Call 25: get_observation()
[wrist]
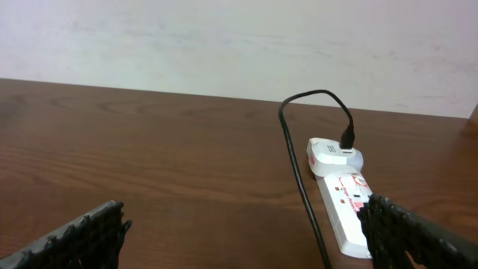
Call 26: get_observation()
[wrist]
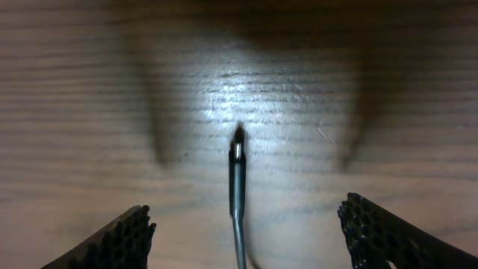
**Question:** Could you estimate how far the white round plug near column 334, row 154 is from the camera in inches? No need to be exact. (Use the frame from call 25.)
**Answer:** 13 in.

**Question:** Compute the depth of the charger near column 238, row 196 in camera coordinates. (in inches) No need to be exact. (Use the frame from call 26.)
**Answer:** 4 in.

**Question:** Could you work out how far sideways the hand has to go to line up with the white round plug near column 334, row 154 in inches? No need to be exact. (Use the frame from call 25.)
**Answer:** Right 5 in.

